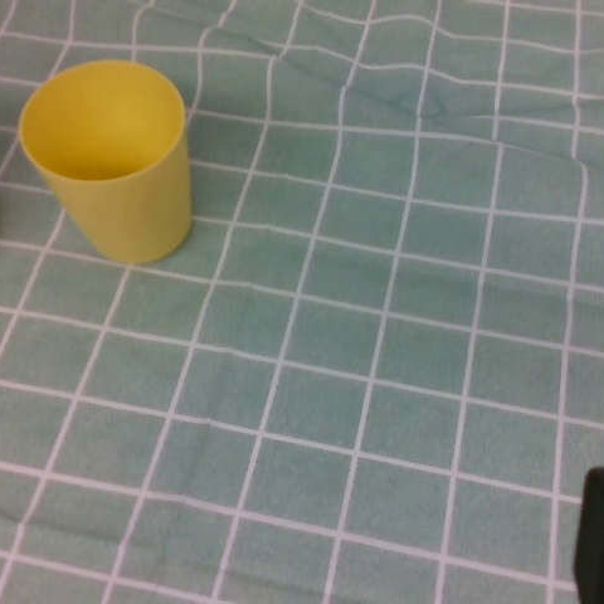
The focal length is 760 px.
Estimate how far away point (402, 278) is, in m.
0.424
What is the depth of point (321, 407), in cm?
38.5
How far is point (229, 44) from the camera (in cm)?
48.9
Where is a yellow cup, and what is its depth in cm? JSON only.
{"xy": [108, 157], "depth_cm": 41.9}
